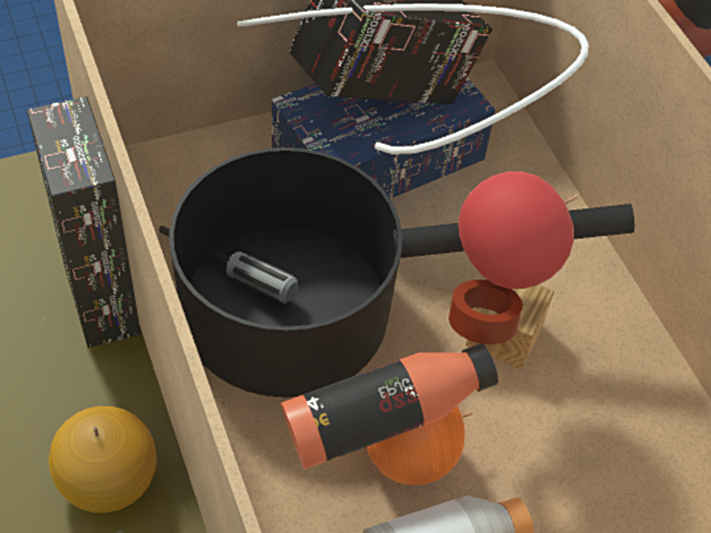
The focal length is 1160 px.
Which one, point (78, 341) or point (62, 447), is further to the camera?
point (78, 341)

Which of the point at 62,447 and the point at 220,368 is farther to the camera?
the point at 220,368

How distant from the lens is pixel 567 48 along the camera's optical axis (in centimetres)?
96.6

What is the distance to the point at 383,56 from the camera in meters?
0.889

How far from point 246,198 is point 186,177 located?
0.095m

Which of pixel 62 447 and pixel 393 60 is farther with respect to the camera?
pixel 393 60

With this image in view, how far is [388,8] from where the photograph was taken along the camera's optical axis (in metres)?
0.846

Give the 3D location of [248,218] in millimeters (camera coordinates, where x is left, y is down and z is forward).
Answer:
(87, -39, 948)

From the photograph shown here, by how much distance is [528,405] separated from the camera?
882 millimetres

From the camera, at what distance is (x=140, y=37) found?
93.0 cm

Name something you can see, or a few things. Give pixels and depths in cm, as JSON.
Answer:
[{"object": "screwdriver", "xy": [255, 273], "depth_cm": 90.4}, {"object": "box", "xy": [86, 219], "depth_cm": 77.7}]

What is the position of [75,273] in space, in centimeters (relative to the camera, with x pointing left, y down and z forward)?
(19.8, 0.5, 81.7)

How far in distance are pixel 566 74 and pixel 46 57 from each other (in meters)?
1.878

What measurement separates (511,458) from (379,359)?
0.414 ft

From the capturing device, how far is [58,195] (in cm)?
75.0

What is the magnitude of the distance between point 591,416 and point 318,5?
374 millimetres

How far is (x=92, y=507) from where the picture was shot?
778mm

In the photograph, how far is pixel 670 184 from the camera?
870 millimetres
